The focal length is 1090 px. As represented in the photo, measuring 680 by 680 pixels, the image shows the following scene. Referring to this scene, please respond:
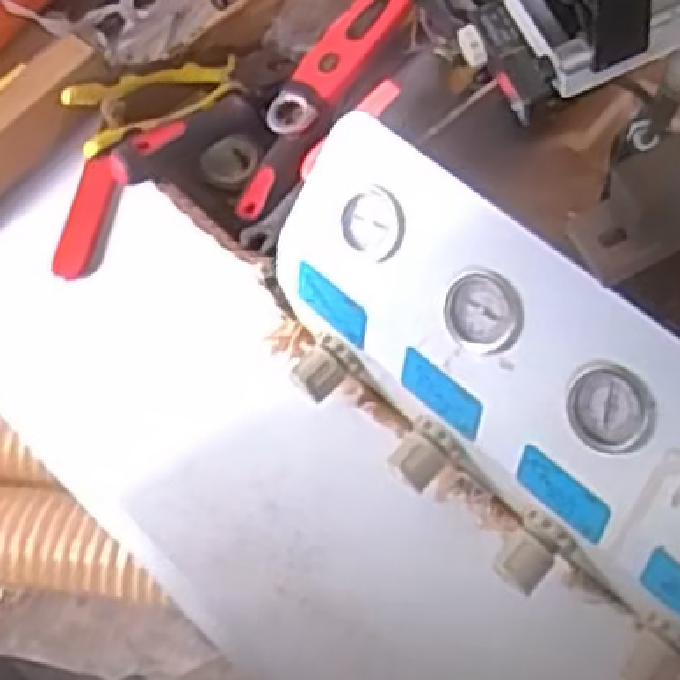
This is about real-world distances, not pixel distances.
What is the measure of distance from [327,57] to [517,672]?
437 millimetres

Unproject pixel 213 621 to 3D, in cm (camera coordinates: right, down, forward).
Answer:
(-7.6, 17.3, 74.0)

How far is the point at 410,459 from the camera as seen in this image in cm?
68.2

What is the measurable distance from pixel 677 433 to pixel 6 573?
946 millimetres

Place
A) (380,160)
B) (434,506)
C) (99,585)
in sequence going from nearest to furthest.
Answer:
1. (380,160)
2. (434,506)
3. (99,585)

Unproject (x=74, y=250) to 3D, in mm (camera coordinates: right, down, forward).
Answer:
(-190, -68, 826)

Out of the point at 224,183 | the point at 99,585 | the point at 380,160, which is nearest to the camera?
the point at 380,160

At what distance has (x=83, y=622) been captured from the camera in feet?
4.400

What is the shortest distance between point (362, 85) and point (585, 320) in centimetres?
30.8

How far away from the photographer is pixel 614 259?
49.7 cm

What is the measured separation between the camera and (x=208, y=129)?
790mm

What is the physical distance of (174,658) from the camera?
131.2 centimetres

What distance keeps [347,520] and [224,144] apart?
11.40 inches

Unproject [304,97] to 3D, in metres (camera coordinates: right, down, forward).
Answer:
(-0.026, -0.178, 0.797)

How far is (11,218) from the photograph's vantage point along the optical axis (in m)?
0.879

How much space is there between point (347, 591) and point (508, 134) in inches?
13.91

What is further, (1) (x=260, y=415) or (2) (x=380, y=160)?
(1) (x=260, y=415)

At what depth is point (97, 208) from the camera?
0.799 meters

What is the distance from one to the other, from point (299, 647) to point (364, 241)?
0.826 feet

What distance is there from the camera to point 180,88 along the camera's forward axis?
2.708ft

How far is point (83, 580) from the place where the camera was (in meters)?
1.292

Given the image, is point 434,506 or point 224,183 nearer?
point 434,506
